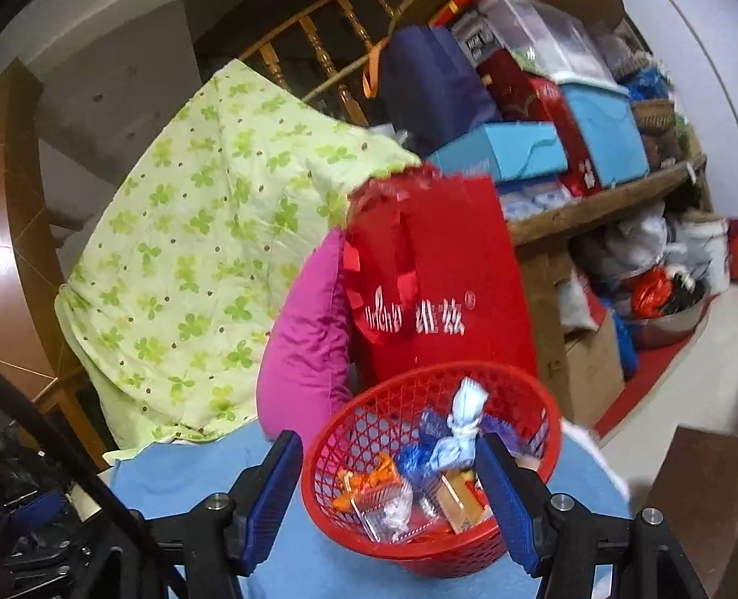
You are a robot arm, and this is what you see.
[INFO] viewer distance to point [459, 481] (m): 0.25
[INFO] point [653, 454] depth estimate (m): 0.55
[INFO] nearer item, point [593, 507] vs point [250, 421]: point [593, 507]
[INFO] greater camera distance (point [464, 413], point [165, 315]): point [165, 315]
